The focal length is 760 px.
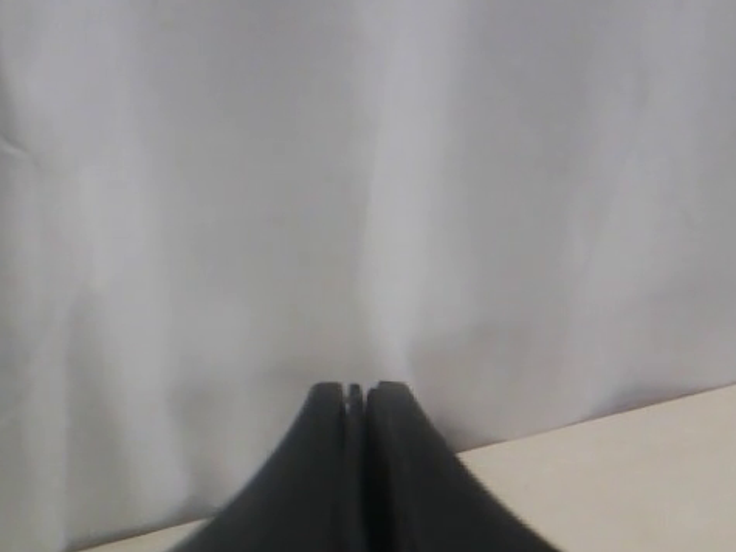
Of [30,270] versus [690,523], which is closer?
[30,270]

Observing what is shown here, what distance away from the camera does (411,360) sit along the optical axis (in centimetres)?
55.8

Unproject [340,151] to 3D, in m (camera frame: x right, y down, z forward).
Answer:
(-0.016, -0.073, 0.442)

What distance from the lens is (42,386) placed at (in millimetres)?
461

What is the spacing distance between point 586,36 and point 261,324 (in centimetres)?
26.9

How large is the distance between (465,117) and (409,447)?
387 mm

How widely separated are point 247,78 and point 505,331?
0.28m

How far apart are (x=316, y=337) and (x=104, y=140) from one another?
19.4 cm

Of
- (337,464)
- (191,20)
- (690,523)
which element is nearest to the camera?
(337,464)

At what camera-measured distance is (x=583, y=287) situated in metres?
0.57

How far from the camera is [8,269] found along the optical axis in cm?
41.1

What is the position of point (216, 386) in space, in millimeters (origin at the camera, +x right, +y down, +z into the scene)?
(-102, 74, 511)

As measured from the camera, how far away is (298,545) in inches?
2.80

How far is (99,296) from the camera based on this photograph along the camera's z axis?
17.35 inches

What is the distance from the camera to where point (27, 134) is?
377 millimetres

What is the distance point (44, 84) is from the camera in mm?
367

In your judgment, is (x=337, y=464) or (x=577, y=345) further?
(x=577, y=345)

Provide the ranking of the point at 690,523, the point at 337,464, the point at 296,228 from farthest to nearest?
the point at 690,523
the point at 296,228
the point at 337,464

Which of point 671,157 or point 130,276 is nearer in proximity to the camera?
point 130,276

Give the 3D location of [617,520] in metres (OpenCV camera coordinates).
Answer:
(0.184, 0.180, 0.568)

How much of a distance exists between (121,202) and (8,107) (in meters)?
0.07

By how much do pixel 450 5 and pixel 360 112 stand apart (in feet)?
0.25

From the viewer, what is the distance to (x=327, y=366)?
1.754ft
